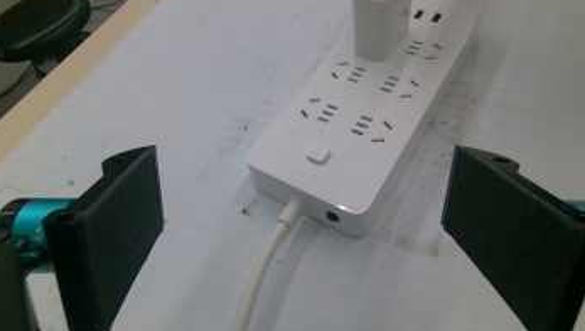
<question>Camera-to-strip near 368,129 range? A rough figure will do.</question>
<answer>236mm.</answer>
<question>Estimate the distance that separates the spot at 189,281 and the strip near 368,129. A rough figure will do.</question>
<answer>147mm.</answer>
<question>The spot at 349,156 is how far from the camera? A rough figure will do.</question>
<answer>226mm.</answer>
<question>Quick one: depth of the spot at 201,139? A rough figure will do.</question>
<answer>294mm.</answer>
<question>Depth estimate for the spot at 257,233, please. A rough figure will do.</question>
<answer>237mm.</answer>
